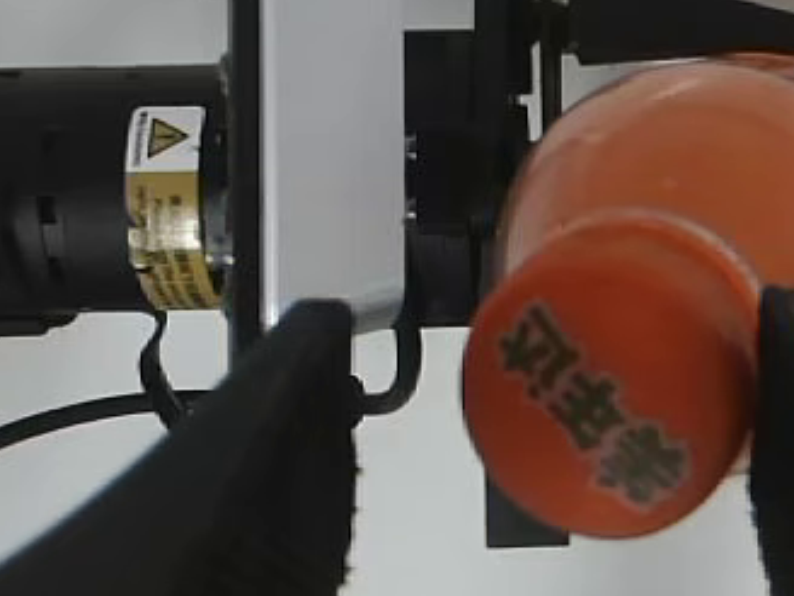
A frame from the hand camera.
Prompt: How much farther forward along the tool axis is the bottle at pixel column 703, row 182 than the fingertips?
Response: ~3.1 cm

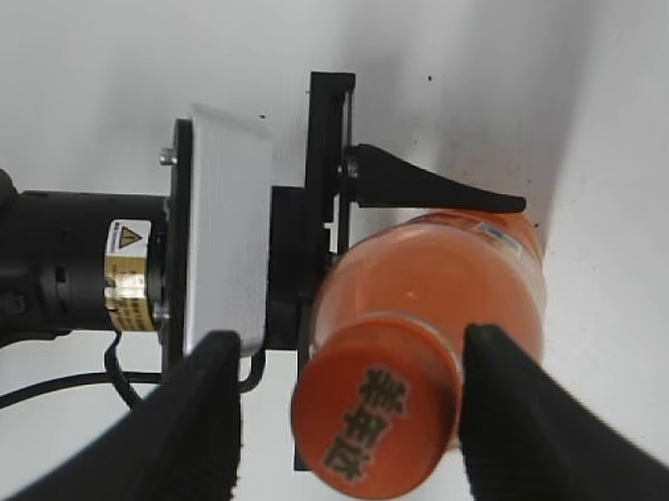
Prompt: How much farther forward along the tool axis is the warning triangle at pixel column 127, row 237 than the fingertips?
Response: ~12.0 cm

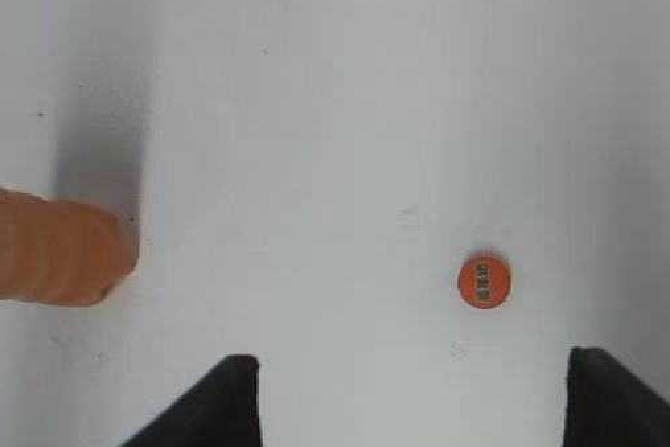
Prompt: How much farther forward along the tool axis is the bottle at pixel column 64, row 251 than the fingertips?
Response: ~22.6 cm

